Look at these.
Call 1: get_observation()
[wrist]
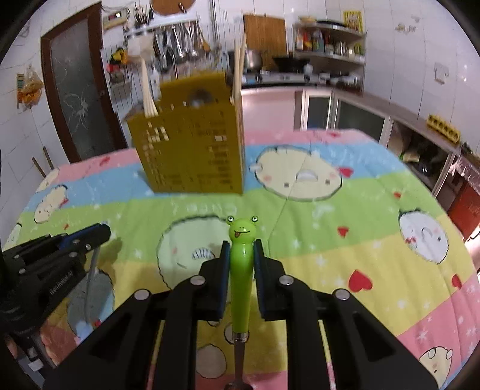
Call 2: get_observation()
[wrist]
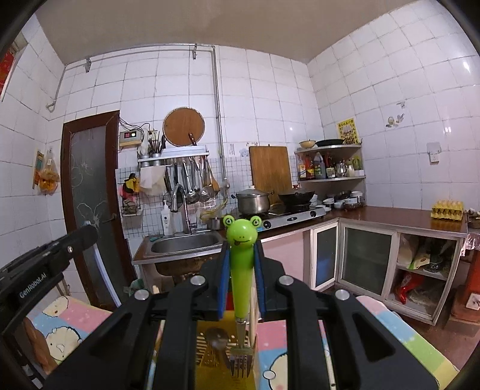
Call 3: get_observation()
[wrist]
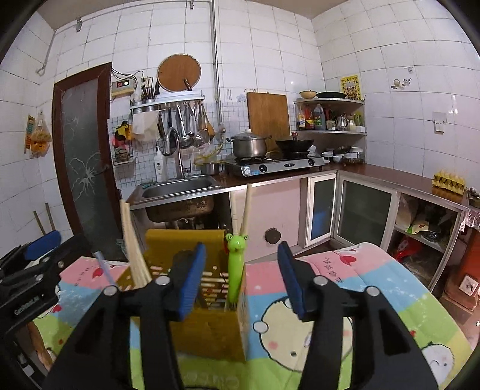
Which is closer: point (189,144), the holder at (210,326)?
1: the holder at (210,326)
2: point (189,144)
1: the holder at (210,326)

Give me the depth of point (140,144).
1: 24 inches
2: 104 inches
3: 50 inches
3: 50 inches

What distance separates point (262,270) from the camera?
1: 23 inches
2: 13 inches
2: 13 inches

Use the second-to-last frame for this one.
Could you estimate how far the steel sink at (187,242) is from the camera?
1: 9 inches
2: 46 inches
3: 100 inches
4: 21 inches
2: 46 inches

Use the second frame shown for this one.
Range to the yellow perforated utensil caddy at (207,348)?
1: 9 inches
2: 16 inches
1: 9 inches

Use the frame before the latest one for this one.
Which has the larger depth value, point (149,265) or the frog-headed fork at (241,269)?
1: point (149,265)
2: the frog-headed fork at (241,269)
1: point (149,265)

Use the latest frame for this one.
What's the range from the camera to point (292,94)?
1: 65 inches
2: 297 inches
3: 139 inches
1: 65 inches

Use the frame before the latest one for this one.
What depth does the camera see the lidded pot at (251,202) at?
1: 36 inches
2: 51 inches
2: 51 inches

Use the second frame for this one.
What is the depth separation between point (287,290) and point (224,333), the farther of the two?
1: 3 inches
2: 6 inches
2: 6 inches

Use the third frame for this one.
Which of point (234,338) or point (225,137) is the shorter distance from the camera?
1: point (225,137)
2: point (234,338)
2: point (234,338)

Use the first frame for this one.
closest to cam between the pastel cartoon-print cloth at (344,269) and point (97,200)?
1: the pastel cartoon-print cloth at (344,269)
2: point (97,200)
1: the pastel cartoon-print cloth at (344,269)

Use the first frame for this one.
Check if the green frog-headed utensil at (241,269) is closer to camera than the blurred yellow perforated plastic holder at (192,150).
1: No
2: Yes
2: Yes

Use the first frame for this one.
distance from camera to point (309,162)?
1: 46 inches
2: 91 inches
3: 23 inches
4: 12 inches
4: 12 inches

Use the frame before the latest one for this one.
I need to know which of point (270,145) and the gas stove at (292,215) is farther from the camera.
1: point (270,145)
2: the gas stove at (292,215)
1: point (270,145)

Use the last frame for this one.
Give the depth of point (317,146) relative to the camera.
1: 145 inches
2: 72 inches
2: 72 inches

